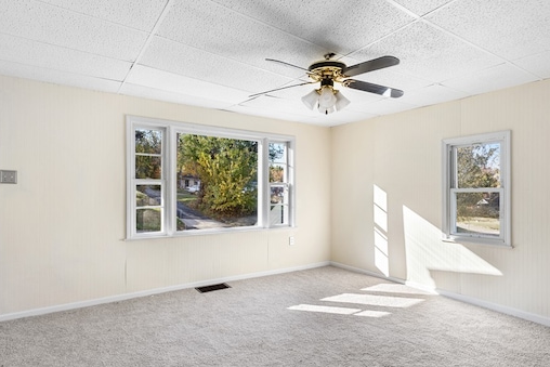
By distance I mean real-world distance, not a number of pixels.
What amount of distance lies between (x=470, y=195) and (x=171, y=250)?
12.5ft

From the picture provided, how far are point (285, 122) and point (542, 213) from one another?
3.54 metres

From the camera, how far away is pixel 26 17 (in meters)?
2.33

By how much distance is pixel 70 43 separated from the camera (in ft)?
8.94

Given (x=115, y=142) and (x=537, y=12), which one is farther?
(x=115, y=142)

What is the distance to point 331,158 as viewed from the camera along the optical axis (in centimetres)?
585

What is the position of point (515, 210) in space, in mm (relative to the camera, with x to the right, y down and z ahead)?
(2570, 289, 3478)

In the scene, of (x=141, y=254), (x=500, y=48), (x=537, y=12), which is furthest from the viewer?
(x=141, y=254)

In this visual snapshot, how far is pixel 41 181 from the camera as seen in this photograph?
145 inches

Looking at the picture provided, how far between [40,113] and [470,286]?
16.9 feet

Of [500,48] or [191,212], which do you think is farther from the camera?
[191,212]

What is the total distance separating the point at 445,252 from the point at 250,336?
104 inches

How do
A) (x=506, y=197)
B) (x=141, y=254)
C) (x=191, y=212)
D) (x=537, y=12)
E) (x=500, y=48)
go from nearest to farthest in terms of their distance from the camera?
(x=537, y=12) → (x=500, y=48) → (x=506, y=197) → (x=141, y=254) → (x=191, y=212)

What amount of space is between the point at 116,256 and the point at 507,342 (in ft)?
13.5

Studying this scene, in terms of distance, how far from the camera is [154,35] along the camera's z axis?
2.55m

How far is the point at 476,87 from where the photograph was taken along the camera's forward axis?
11.7ft

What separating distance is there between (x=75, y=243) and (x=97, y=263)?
0.34 m

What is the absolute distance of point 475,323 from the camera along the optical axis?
3265 millimetres

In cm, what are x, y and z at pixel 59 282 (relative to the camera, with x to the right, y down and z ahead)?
(-232, 107, 375)

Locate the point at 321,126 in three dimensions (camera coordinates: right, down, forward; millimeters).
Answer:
(794, -977, 5740)

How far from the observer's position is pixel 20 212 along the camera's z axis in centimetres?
357

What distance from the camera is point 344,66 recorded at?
8.95ft

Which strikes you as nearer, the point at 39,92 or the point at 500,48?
the point at 500,48
